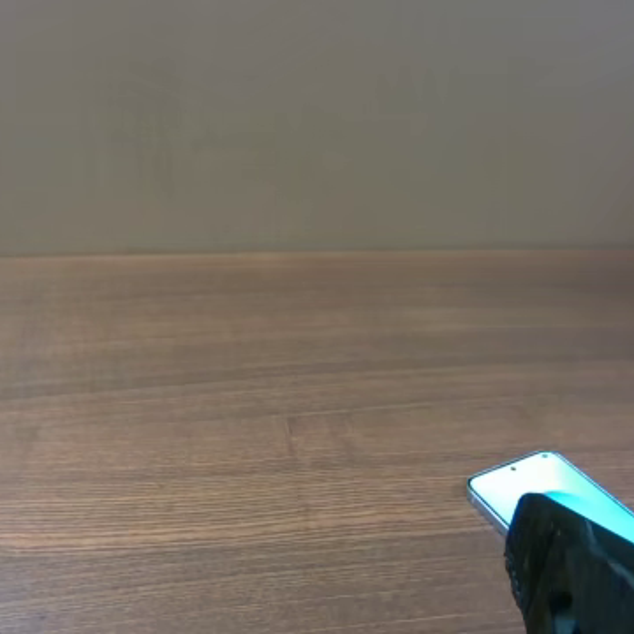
left or right from the jaws to the phone at (541, 472): right
approach-axis distance from the jaw tips to the phone at (541, 472): 7.4 inches
